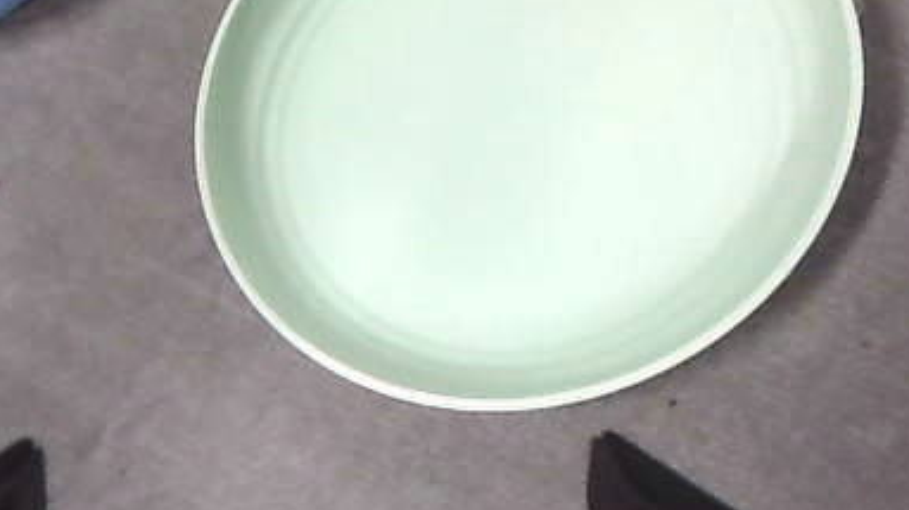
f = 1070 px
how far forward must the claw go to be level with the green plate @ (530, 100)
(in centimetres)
Still 23.4 cm.
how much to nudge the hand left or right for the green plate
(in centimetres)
About 7.0 cm right.
